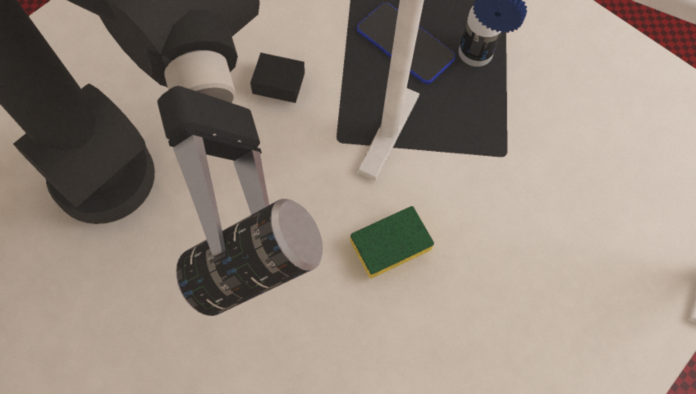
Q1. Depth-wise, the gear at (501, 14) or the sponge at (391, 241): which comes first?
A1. The gear

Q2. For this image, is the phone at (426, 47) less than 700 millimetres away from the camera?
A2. No

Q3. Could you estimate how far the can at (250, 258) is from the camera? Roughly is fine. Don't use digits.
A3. Five hundred sixty-six millimetres

